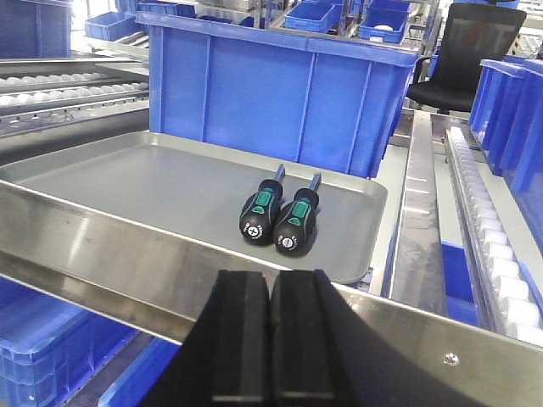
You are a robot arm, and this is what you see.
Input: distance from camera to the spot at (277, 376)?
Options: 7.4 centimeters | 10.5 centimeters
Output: 7.4 centimeters
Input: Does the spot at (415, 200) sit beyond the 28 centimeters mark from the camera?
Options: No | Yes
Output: Yes
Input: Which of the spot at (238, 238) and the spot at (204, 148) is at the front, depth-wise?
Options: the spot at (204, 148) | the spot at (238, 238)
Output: the spot at (238, 238)
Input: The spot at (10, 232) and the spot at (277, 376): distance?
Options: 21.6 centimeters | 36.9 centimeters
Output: 36.9 centimeters
